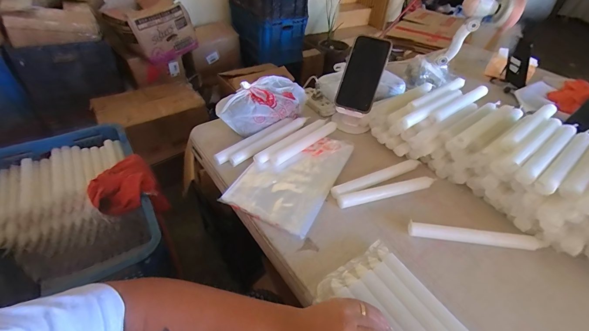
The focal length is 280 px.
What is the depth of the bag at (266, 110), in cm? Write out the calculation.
Edges: (219, 118), (300, 86)
Actual size: about 19.1 cm
Size in pixels = sqrt((300 - 219)^2 + (118 - 86)^2) = 87 px
Distance = focal length * actual size / size in pixels = 280 * 19.1 / 87 = 61.5 cm
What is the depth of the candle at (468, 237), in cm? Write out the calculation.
Edges: (408, 227), (545, 244)
Actual size: about 21.8 cm
Size in pixels = sqrt((545 - 408)^2 + (244 - 227)^2) = 138 px
Distance = focal length * actual size / size in pixels = 280 * 21.8 / 138 = 44.2 cm
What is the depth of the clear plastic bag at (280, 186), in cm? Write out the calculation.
Edges: (327, 137), (276, 226)
Actual size: about 19.2 cm
Size in pixels = sqrt((327 - 276)^2 + (226 - 137)^2) = 103 px
Distance = focal length * actual size / size in pixels = 280 * 19.2 / 103 = 52.2 cm
